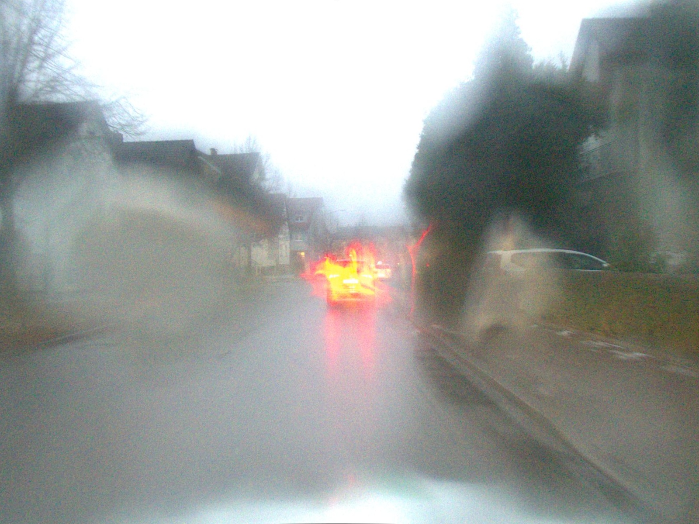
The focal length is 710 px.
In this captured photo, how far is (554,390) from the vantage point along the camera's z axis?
7676 mm

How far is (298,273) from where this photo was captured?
64.8 m

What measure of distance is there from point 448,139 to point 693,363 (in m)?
14.3

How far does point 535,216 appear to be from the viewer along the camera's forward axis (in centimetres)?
2173

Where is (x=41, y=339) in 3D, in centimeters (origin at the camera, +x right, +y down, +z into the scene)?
(-605, 146, 1374)

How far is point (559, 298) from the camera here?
14.2 meters

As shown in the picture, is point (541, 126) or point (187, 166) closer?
point (541, 126)

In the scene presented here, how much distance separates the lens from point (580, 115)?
21.4m

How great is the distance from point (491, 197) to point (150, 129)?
33.4ft

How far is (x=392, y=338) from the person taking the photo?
13.2 meters

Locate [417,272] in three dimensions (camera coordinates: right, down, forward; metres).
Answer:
(6.57, 0.95, 68.05)

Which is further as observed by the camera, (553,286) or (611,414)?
(553,286)

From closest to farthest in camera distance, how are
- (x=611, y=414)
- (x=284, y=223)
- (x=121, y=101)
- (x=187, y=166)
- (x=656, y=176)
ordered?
(x=611, y=414)
(x=656, y=176)
(x=121, y=101)
(x=187, y=166)
(x=284, y=223)

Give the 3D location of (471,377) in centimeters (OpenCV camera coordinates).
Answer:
(157, 142, 915)

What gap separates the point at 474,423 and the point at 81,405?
404 cm

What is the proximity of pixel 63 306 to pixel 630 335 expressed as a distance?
54.9 ft

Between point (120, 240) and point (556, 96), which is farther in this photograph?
point (120, 240)

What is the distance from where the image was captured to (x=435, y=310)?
20.7 m

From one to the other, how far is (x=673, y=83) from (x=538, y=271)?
19.7 ft

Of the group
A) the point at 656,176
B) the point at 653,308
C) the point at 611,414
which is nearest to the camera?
the point at 611,414

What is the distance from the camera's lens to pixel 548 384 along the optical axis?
8072 mm

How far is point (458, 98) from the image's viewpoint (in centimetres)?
2256

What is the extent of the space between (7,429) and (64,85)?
674 inches
